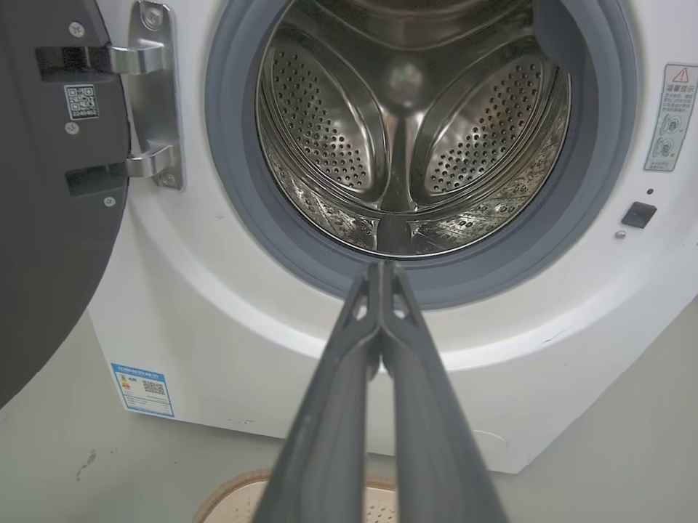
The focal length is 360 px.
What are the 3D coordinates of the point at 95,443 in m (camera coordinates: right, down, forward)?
(-0.357, 0.258, 0.537)

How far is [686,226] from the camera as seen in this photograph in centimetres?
27.2

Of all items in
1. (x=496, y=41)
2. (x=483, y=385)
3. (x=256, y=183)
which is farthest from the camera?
(x=496, y=41)

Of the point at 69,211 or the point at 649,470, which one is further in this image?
the point at 649,470

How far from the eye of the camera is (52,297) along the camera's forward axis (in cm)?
28.5

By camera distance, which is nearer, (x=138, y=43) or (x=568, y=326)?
(x=138, y=43)

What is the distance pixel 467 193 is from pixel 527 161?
0.411ft

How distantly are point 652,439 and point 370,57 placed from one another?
2.977 ft

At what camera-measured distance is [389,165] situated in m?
0.69

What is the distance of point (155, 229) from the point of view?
1.151 feet

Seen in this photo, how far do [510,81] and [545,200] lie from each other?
36.6 centimetres

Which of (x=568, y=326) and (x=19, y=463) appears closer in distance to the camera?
(x=568, y=326)

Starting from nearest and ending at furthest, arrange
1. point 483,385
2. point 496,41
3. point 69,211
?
point 69,211 < point 483,385 < point 496,41

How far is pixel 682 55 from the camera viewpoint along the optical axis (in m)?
0.22

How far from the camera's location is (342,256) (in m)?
0.42

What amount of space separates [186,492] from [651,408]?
0.90 m

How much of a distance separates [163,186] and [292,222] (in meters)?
0.12

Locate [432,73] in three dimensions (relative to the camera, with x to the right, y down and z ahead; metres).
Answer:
(0.140, -0.320, 0.585)

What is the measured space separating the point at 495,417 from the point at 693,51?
43.1 cm

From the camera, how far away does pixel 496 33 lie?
0.54m

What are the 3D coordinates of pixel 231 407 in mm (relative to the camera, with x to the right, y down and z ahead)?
(-159, 199, 510)

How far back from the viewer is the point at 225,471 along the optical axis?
530mm

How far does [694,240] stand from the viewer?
0.27m
